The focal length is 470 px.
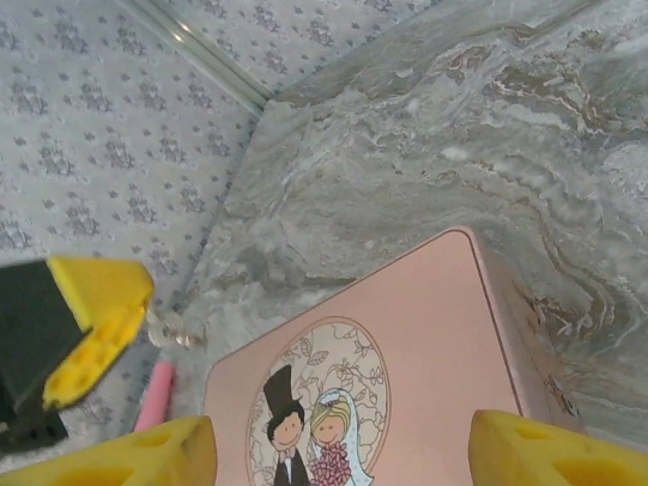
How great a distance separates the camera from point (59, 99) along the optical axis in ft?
2.190

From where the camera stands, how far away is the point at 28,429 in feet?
0.606

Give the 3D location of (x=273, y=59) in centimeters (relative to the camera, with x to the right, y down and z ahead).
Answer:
(-8.4, -31.0, 80.3)

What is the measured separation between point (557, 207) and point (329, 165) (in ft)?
1.002

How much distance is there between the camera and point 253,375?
1.087ft

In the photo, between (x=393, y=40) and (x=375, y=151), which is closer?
(x=375, y=151)

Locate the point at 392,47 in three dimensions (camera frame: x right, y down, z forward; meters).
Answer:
(0.089, -0.253, 0.610)

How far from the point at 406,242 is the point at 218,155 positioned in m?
0.512

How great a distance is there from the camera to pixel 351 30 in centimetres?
70.1

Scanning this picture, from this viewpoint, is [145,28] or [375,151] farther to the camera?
[145,28]

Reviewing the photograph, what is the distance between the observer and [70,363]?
18.3cm

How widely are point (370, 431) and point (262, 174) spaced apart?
1.721ft

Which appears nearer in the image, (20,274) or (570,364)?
(20,274)

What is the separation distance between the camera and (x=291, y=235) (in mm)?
561

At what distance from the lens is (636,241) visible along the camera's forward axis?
27.1 centimetres

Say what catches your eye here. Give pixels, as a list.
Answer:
- silvery ring [176,326]

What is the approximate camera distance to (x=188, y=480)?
7.9 centimetres

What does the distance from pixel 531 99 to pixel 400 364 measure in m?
0.271
